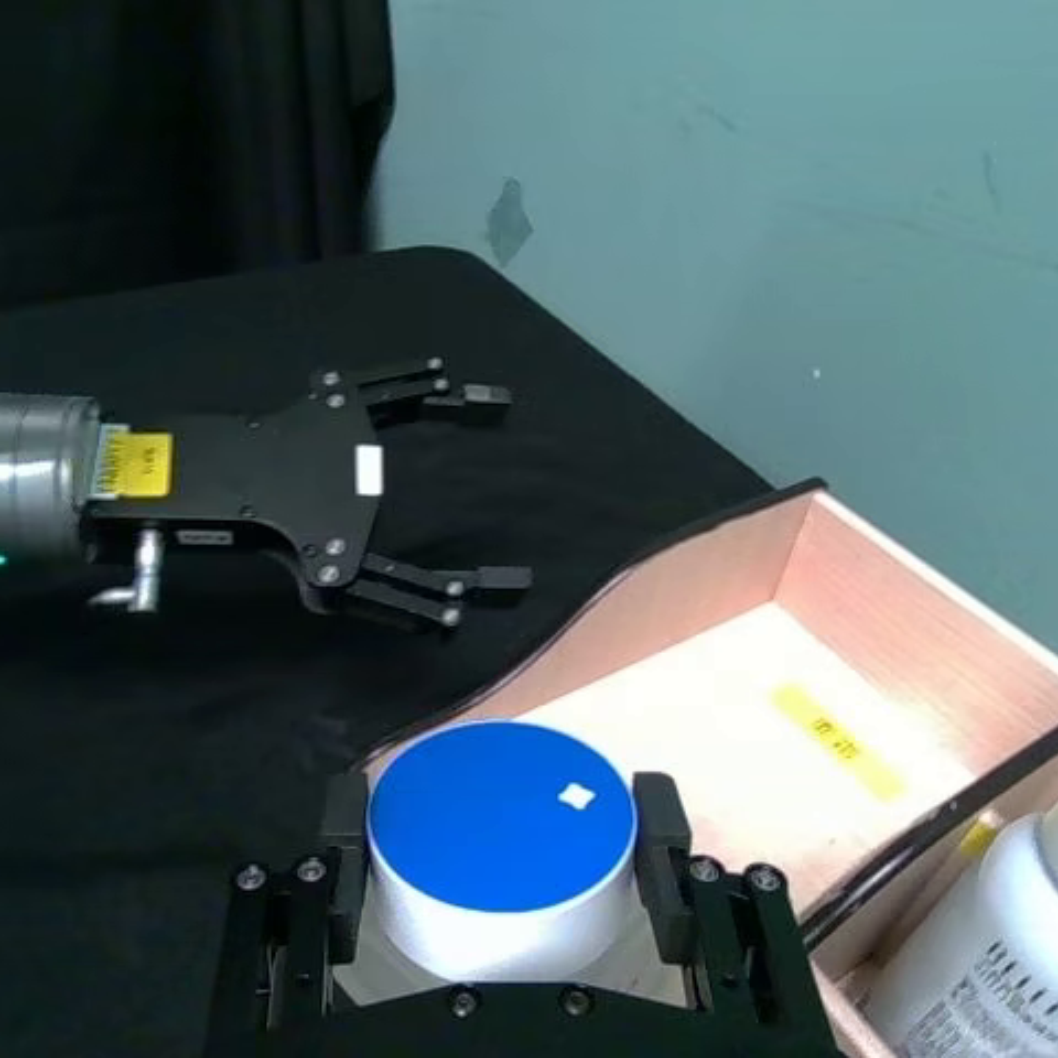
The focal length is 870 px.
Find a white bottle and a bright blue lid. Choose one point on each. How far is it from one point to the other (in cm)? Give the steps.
White bottle: pixel (1043, 957), depth ≈ 16.4 cm
Bright blue lid: pixel (499, 814), depth ≈ 14.9 cm
Gap across the image ≈ 10.9 cm
Depth gap = 16.4 - 14.9 = 1.5 cm
Total distance = √(gap across the image² + depth gap²) = √(10.9² + 1.5²) = 11.0 cm
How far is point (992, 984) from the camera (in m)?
0.175
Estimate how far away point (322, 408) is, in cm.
31.3
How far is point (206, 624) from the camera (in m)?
0.429
